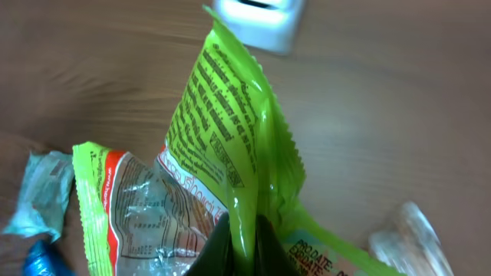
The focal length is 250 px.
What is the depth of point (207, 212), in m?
0.117
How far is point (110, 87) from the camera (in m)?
0.389
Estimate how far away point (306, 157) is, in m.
0.324
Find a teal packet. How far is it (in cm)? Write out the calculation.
Position in the image: (36, 219)
Endpoints: (31, 236), (49, 153)
Apparent size = √((49 − 31)² + (236 − 153)²) = 85 px
True size ≈ 11.6 cm
Distance = focal length × true size / apparent size = 250 × 11.6 / 85 = 34.1 cm
